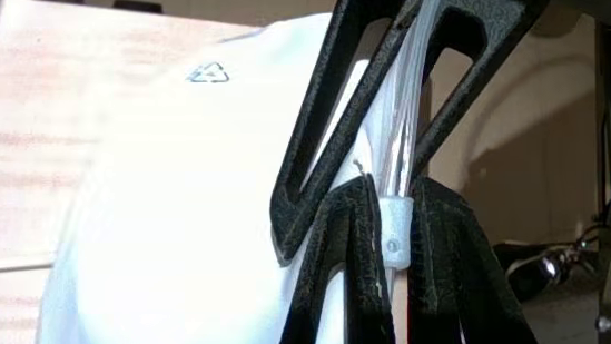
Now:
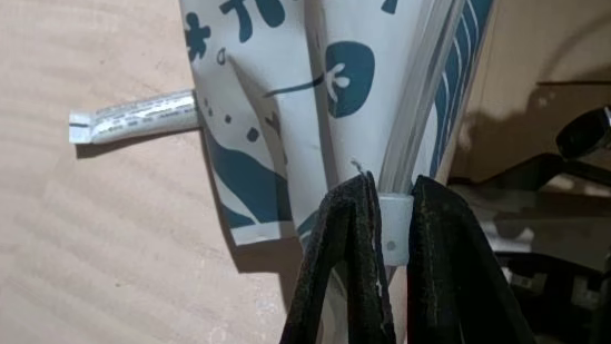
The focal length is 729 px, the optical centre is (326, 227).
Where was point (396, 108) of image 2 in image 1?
out of view
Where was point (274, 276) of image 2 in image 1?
out of view
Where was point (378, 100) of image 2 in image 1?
out of view
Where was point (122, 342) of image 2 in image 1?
out of view
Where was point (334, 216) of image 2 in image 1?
on the gripper
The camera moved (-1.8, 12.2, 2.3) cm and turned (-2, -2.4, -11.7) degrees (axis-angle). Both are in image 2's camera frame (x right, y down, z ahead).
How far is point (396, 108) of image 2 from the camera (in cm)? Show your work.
Match in image 1: out of view, so can't triangulate
Depth ≈ 13.2 cm
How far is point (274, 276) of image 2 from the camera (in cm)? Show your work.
Match in image 1: out of view, so can't triangulate
Depth ≈ 24.2 cm
